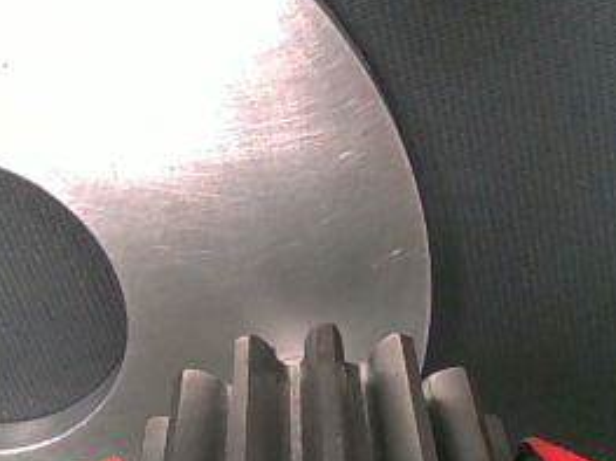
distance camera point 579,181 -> 12.6 centimeters
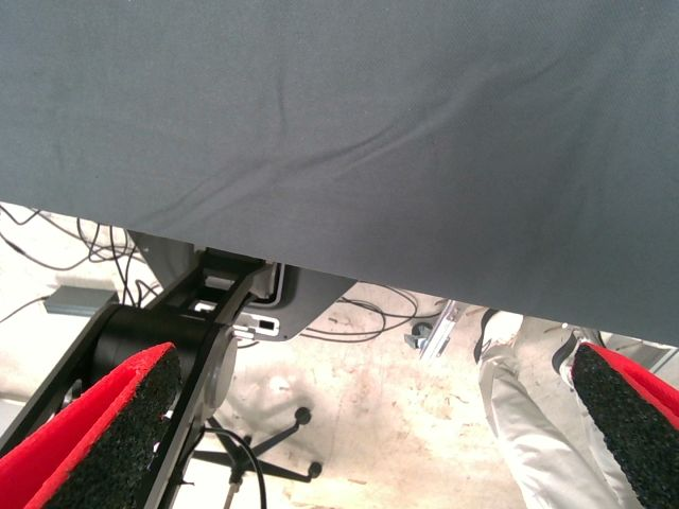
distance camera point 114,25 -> 18.1 centimeters
